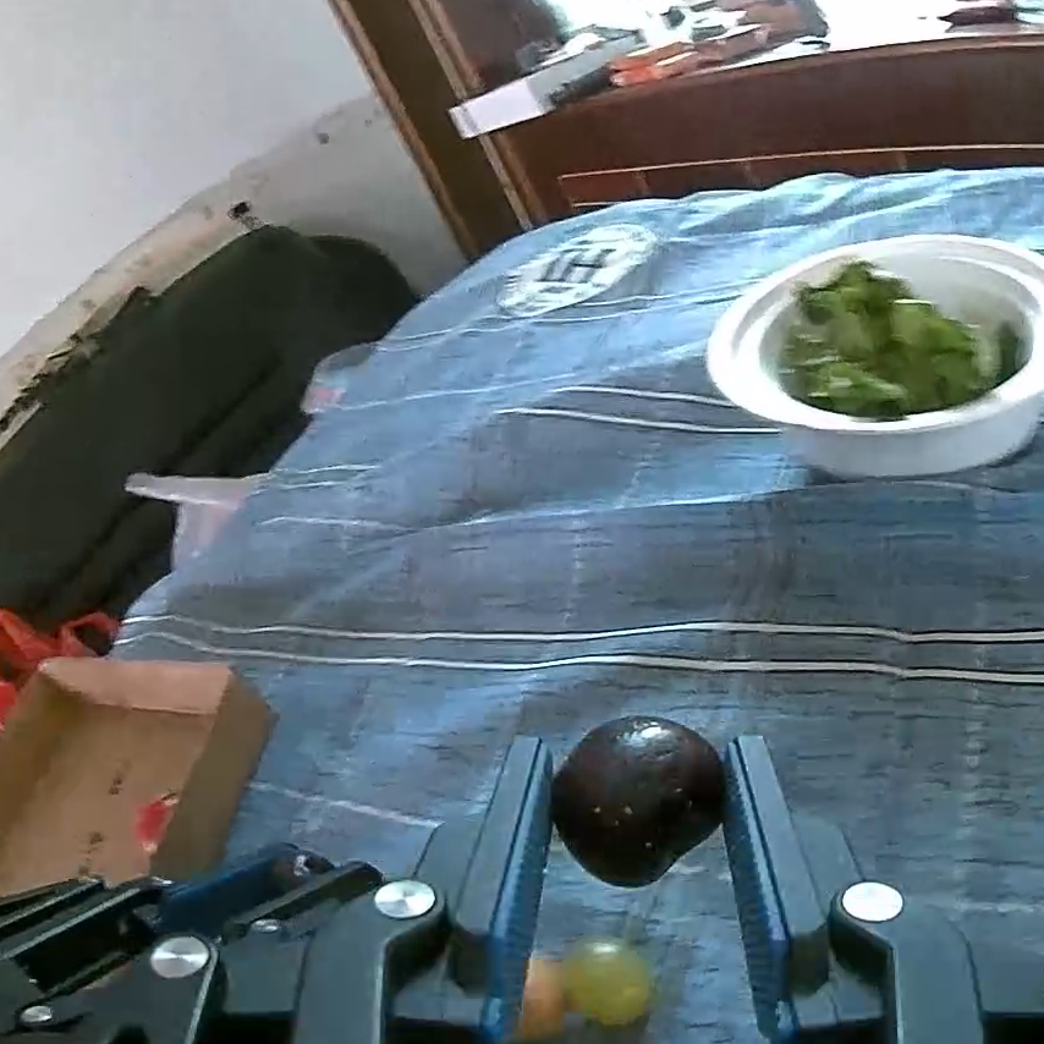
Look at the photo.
Prompt: narrower than 0.014 m, the brownish round fruit at x=637, y=795?
Response: Nope.

Prompt: Please tell me whether the box at x=100, y=746 or the brownish round fruit at x=637, y=795 is farther from the camera.
Response: I think the box.

Prompt: For the log: distance between the brownish round fruit at x=637, y=795 and the box at x=100, y=746? Measure in m.
Response: Roughly 0.380 m.

